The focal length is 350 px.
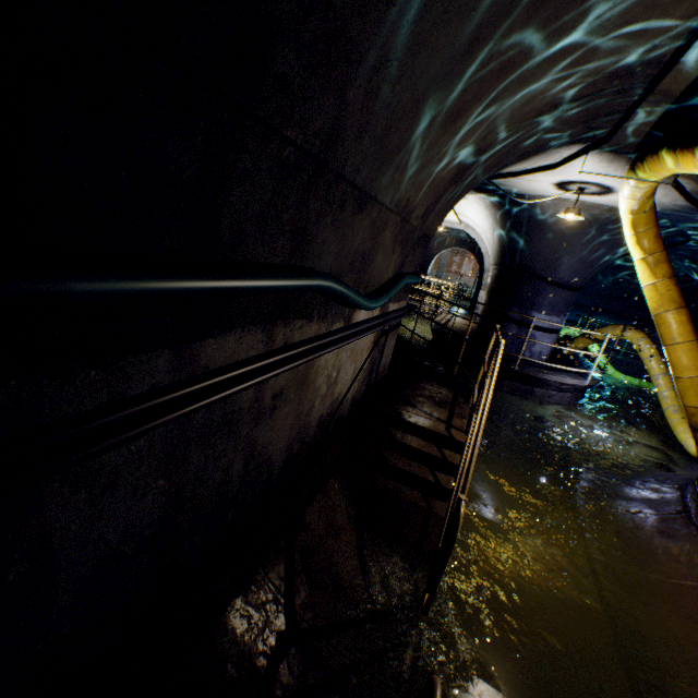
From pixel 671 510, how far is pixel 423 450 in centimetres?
380

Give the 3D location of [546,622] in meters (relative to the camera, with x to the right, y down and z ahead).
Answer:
(1.84, 2.53, 3.24)

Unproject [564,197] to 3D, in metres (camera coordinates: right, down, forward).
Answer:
(4.42, -3.10, 7.17)

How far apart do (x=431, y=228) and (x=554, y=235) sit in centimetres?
536

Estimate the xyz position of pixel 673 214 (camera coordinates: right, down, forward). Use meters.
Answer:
(6.08, -2.52, 6.54)

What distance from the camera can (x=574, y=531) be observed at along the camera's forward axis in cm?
458

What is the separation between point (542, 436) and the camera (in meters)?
7.16

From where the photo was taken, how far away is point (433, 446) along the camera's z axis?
4199 mm

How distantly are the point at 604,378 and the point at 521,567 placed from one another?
45.4 feet

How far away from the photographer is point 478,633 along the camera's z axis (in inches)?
118

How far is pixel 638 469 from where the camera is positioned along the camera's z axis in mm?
6402

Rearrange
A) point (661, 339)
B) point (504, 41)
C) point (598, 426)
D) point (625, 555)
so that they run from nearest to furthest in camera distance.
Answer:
point (504, 41) → point (625, 555) → point (661, 339) → point (598, 426)

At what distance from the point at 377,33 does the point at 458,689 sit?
13.3 ft

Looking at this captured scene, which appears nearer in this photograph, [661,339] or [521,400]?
[661,339]

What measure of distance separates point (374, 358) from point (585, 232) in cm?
670

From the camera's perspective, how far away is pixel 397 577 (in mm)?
3170

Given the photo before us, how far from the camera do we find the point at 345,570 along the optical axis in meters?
3.03

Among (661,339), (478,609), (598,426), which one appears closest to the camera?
(478,609)

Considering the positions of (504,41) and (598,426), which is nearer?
(504,41)

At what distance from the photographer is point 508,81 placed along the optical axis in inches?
104

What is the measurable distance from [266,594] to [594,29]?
4.57 meters

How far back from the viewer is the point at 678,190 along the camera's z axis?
5.39 metres

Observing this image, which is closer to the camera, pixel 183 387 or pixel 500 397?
pixel 183 387
